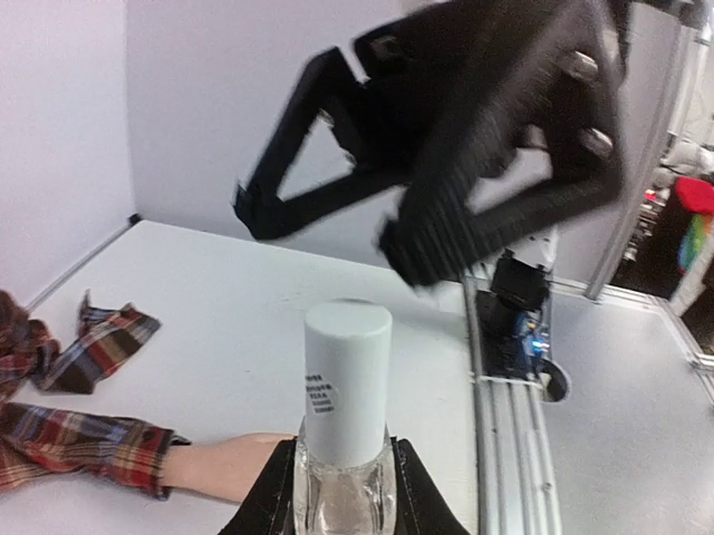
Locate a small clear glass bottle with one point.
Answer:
(344, 492)

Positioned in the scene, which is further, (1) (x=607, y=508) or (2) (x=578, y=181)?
(1) (x=607, y=508)

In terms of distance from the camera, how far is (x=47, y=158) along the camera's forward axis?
506mm

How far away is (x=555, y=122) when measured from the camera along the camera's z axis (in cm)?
8.1

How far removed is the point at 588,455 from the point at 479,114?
51.1cm

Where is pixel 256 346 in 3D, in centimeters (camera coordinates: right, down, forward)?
(-12.8, 12.0, 51.5)

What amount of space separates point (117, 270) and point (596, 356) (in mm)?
868

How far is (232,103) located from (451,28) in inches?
25.74

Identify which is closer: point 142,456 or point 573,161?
point 573,161

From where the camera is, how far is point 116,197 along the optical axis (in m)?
0.73

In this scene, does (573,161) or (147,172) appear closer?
(573,161)

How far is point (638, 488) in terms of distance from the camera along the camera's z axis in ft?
1.07

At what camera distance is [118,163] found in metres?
0.71

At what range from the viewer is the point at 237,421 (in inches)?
15.91

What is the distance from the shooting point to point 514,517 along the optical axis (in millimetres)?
313

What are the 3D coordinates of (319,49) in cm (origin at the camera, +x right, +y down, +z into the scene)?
(-4.7, -36.2, 58.2)

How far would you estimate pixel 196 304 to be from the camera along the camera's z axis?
0.57 m

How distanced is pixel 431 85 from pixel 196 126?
687mm

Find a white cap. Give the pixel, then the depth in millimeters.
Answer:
(348, 372), 64 millimeters
